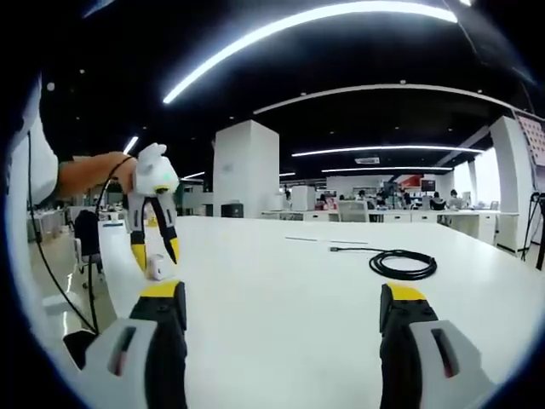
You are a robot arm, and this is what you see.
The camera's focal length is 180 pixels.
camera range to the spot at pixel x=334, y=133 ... 4079 millimetres.
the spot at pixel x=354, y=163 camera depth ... 5034 millimetres.
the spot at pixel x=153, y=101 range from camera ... 2173 millimetres.
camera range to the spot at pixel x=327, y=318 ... 173 millimetres.
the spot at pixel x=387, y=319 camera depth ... 72 millimetres.
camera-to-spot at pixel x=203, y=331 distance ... 140 millimetres.
